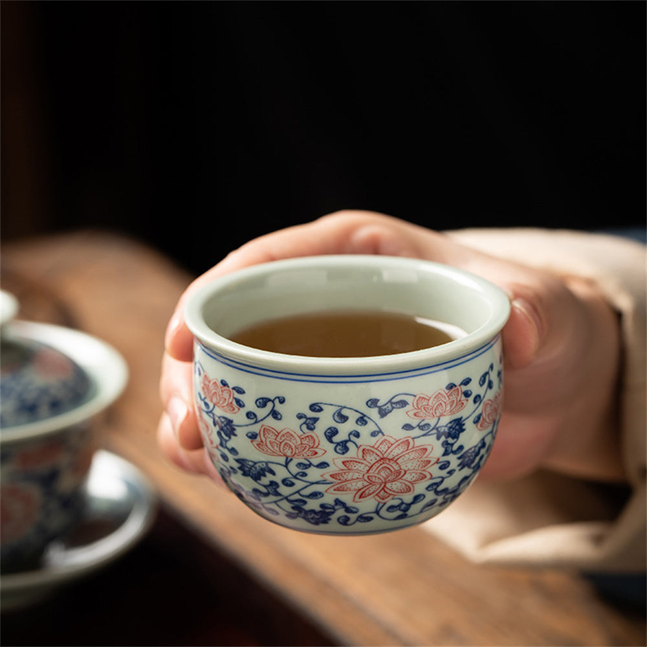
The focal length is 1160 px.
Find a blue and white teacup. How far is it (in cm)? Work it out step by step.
Position in the image: (347, 402)
Edge pixels: (195, 397), (500, 392)
Span in the image = √((500 - 195)² + (397 - 392)²) = 305 px
Actual span ≈ 8.2 cm
Distance from the camera = focal length · actual span / span in the image = 1160 · 8.2 / 305 = 31.2 cm
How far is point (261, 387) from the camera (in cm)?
30.1
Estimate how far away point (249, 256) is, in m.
0.412
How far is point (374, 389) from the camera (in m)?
0.295
